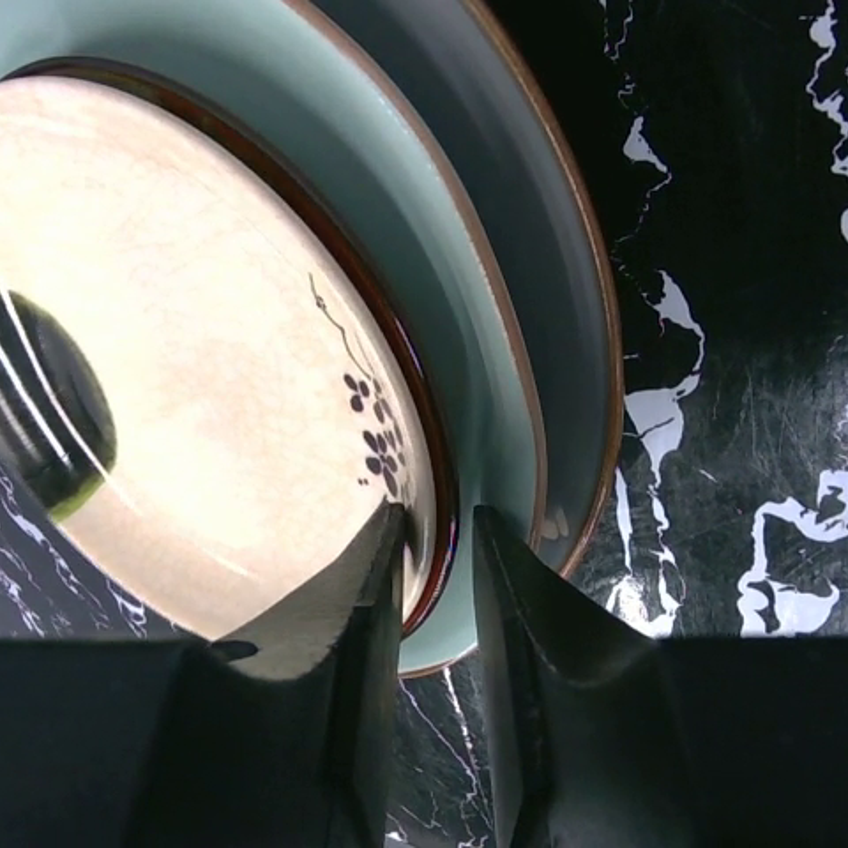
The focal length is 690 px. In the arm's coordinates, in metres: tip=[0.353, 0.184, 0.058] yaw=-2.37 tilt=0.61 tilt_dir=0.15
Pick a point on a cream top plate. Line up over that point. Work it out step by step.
Cream top plate: at (248, 371)
Going straight down, the gripper lands at: (436, 521)
Offset right in the image ≈ -0.052 m
Offset up in the image ≈ 0.023 m
Image right, in the arm's axes = (cos(yaw), sin(yaw)) = (cos(-2.37), sin(-2.37)) = (-0.717, -0.697)
Image up, in the arm's axes = (-sin(yaw), cos(yaw)) = (0.697, -0.717)
Move = offset right * image right + offset up * image up = -0.052 * (-0.717, -0.697) + 0.023 * (0.697, -0.717) = (0.053, 0.020) m
Goal = tip + move = (0.353, 0.184) + (0.053, 0.020) = (0.406, 0.204) m
Distance to move = sqrt(0.053^2 + 0.020^2) = 0.057 m
Lined up before moving (within 0.02 m)? 0.057 >= 0.02, so no
